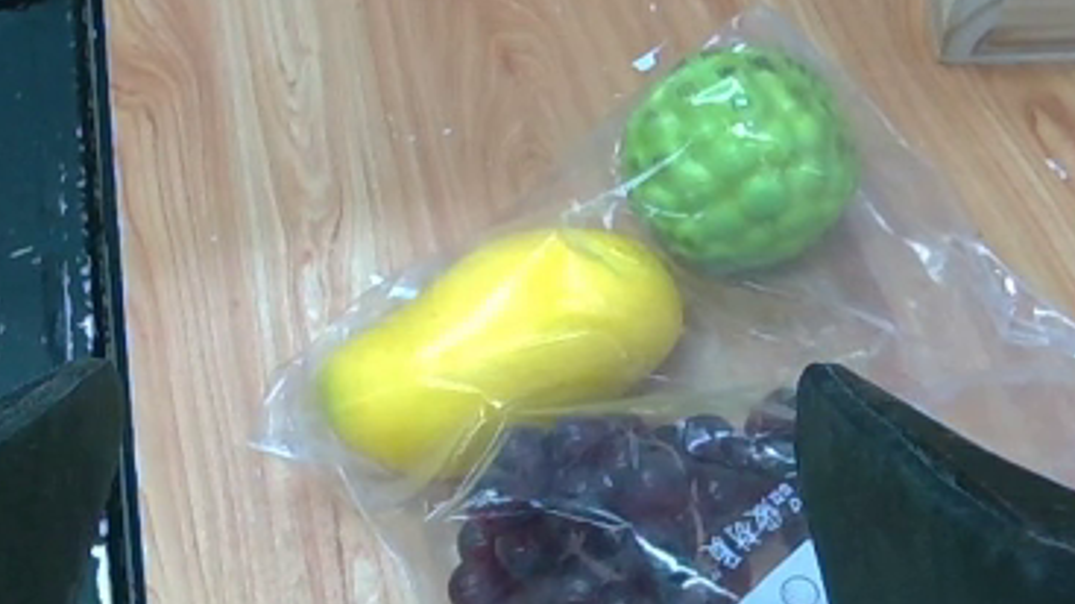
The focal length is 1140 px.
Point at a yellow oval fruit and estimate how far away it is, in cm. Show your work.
Location: (552, 318)
Edge pixels: (334, 424), (664, 265)
Span in pixels = √((664 − 334)² + (424 − 265)²) = 366 px
True span ≈ 11.7 cm
Distance = focal length × true span / span in pixels = 1140 × 11.7 / 366 = 36.4 cm
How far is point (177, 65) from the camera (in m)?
0.503
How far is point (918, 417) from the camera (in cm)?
12.3
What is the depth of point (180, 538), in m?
0.393
